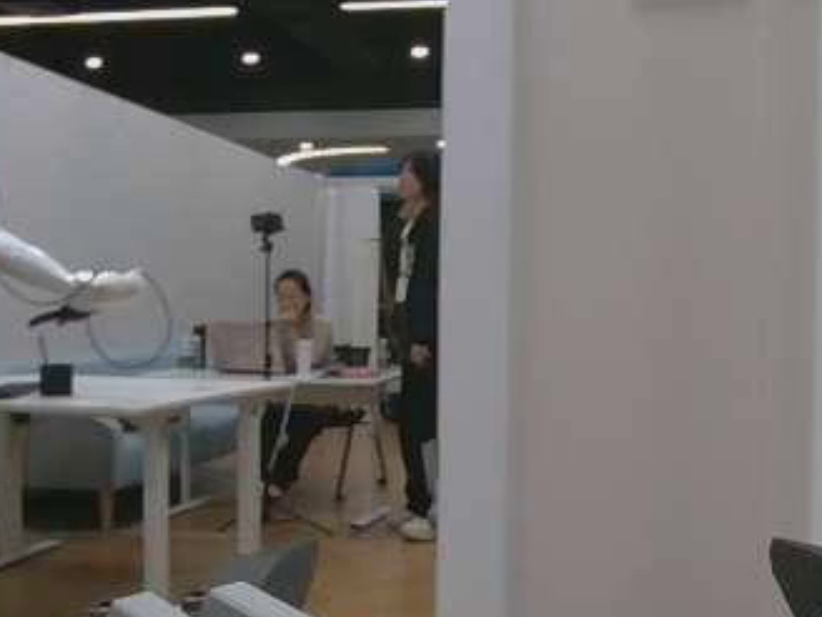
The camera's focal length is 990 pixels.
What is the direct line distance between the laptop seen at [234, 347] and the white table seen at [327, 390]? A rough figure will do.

0.65 meters.

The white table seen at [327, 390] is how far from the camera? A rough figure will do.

4.12 meters.

